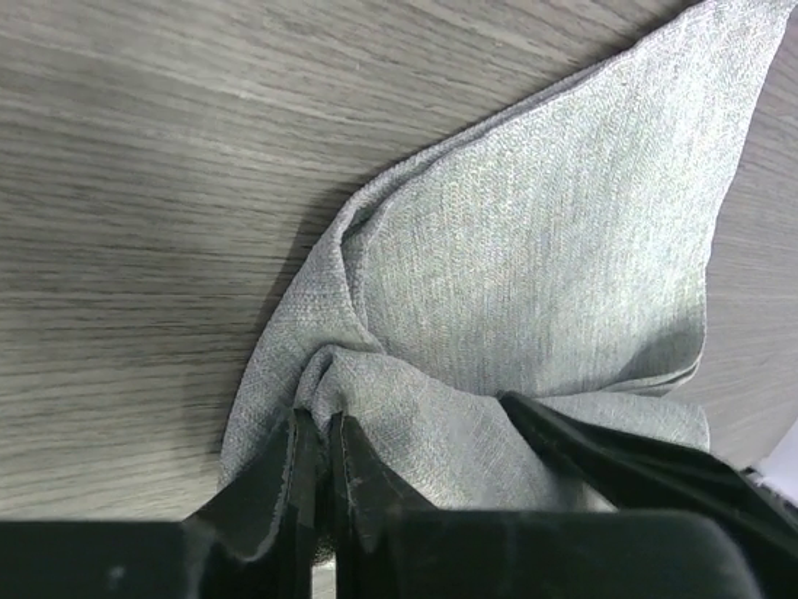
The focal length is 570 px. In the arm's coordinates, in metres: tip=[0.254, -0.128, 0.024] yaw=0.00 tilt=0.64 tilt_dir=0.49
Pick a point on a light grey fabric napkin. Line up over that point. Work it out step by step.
Light grey fabric napkin: at (528, 258)
Going straight down, the gripper lands at: (294, 394)
Offset right in the image ≈ 0.087 m
Offset up in the image ≈ 0.021 m
Image right, in the arm's axes = (cos(yaw), sin(yaw)) = (cos(0.00), sin(0.00)) = (1.000, 0.000)
Image up, in the arm's axes = (-sin(yaw), cos(yaw)) = (0.000, 1.000)
Move = offset right × image right + offset up × image up = 0.087 × (1.000, 0.000) + 0.021 × (0.000, 1.000) = (0.087, 0.021) m
New position = tip + move = (0.254, -0.128) + (0.087, 0.021) = (0.341, -0.107) m
Distance to move = √(0.087² + 0.021²) = 0.089 m
Lined up already (within 0.02 m)? 0.089 ≥ 0.02, so no
